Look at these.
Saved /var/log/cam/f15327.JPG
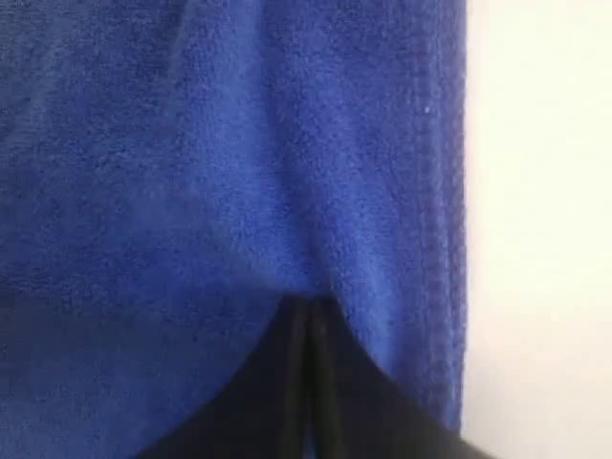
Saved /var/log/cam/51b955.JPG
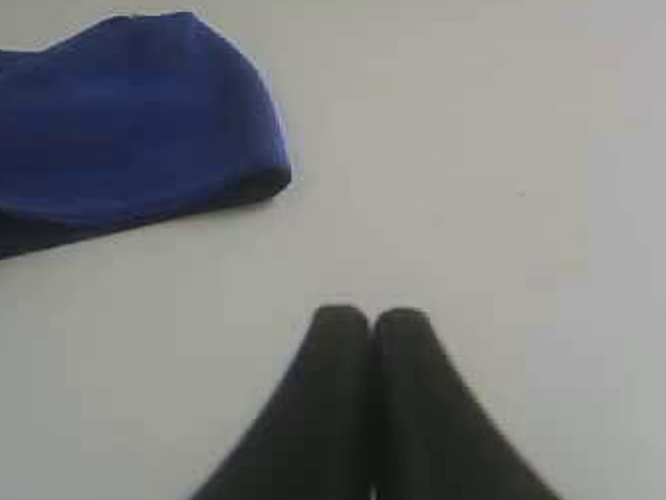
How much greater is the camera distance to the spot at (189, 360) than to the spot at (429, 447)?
9.9 in
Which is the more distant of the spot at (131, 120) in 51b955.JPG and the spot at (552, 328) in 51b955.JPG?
the spot at (131, 120) in 51b955.JPG
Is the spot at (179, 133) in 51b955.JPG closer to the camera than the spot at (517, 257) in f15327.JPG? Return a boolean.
false
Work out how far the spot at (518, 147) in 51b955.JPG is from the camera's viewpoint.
16.7 in
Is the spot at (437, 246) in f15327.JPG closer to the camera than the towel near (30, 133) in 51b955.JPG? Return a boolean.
true
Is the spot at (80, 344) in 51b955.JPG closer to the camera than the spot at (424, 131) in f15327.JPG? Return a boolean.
false
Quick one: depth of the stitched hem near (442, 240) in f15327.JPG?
4.3 in
